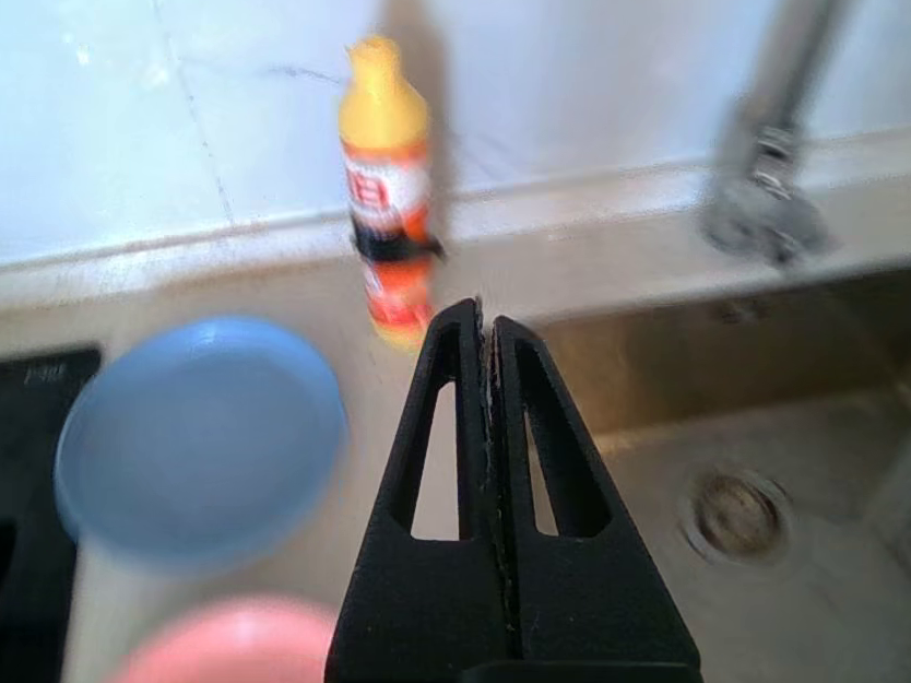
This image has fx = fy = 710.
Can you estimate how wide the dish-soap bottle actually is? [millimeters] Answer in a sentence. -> The real-world width of the dish-soap bottle is close to 55 millimetres.
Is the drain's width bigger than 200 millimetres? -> nope
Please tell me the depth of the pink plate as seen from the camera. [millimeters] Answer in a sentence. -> The camera is separated from the pink plate by 426 millimetres.
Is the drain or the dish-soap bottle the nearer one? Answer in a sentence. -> Between the drain and the dish-soap bottle, the one closer to the camera is the dish-soap bottle.
